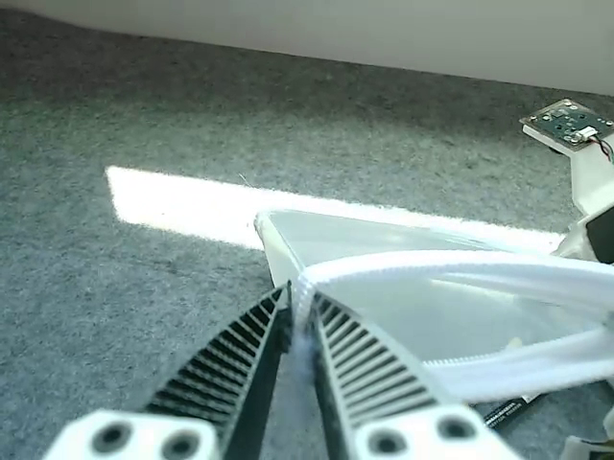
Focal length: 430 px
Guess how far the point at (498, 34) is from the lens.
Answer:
44.9 cm
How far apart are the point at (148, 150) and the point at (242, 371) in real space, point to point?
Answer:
35.2 cm
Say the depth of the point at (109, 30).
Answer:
51.2 cm
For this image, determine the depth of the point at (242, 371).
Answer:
9.6 cm
